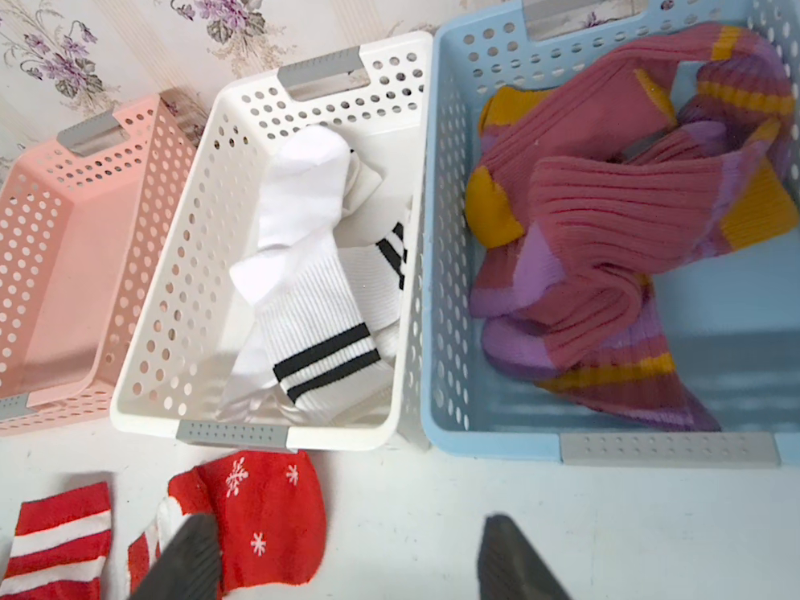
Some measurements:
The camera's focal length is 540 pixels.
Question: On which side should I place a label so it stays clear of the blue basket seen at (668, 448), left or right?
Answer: Left

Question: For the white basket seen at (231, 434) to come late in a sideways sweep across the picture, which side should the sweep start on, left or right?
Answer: Right

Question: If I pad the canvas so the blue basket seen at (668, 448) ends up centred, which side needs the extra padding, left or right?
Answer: Right

